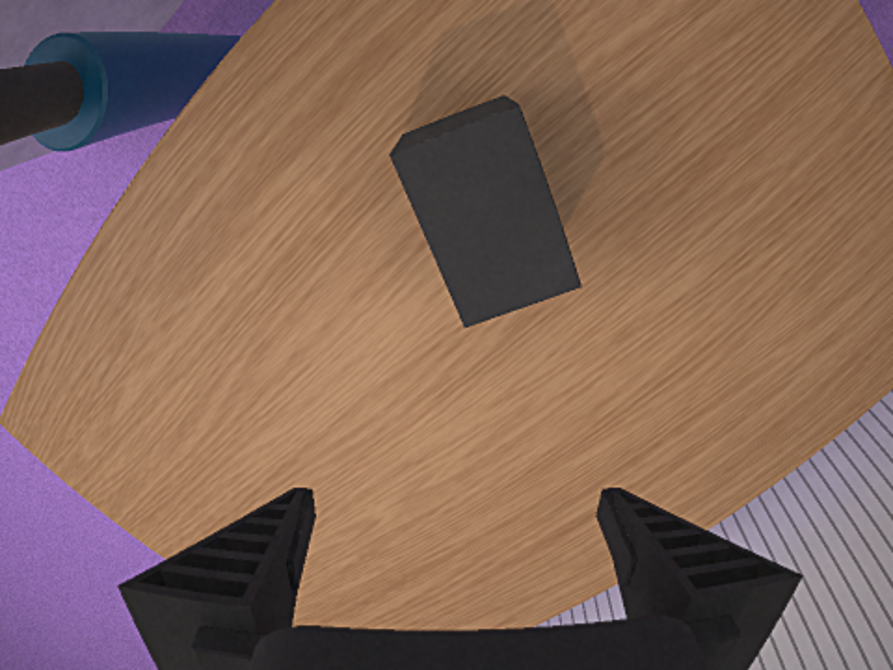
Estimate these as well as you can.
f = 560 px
[request] Required end-effector translation to the spot at column 759, row 201?
[reply] 240 mm to the right / 47 mm up / 254 mm forward
[request] How far would my fingertips travel in a straight line to get to the box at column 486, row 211?
[reply] Around 187 mm
[request] Determine whether the spot at column 663, row 414 is within 180 mm of the end-effector fingertips. Write 1 for yes and 0 for no.
[reply] 0
[request] Say whether the arm needs to shift left or right to align with the spot at column 242, row 246.
[reply] Left
[request] Estimate the distance between the camera and the spot at column 242, row 246.
[reply] Around 389 mm
